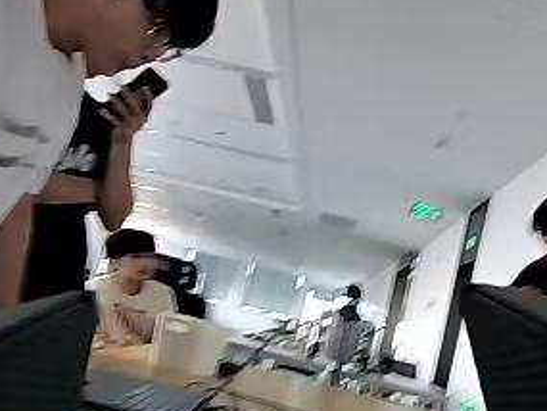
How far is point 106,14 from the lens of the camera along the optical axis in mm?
930

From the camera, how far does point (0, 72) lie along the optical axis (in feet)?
2.791

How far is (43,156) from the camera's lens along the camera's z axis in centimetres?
95.4

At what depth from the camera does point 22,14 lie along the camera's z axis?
0.865 meters

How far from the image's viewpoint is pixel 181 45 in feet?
3.281

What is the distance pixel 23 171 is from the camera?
945mm

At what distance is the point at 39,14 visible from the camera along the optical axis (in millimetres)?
889

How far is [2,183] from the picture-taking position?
0.925 metres

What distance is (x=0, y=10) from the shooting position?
2.762ft
